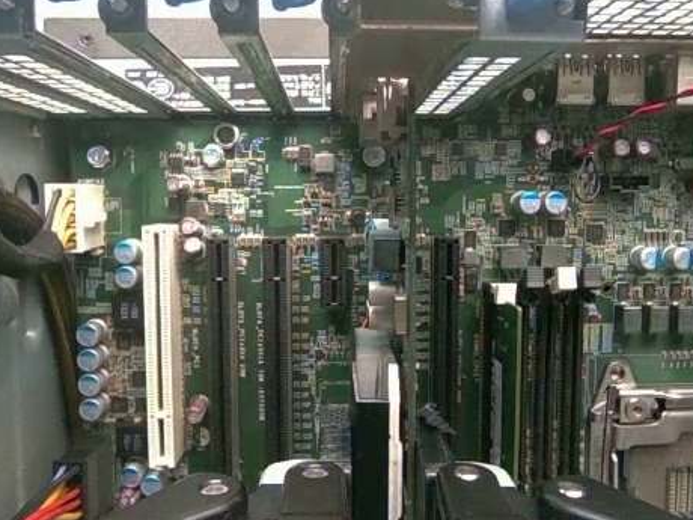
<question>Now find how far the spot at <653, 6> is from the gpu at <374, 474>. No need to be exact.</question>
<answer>Somewhere around 13 cm.</answer>
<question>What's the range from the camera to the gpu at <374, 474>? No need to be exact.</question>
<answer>Approximately 12 cm.</answer>
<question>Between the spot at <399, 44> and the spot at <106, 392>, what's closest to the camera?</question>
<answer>The spot at <399, 44> is in front.</answer>
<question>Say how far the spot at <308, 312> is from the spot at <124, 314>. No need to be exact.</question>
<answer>roughly 7 cm</answer>
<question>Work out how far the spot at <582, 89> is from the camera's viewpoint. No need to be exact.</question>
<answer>Looks like 20 cm.</answer>
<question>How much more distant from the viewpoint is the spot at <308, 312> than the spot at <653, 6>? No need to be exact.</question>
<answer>Roughly 7 cm.</answer>
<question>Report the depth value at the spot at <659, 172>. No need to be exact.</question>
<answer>Depth: 22 cm.</answer>
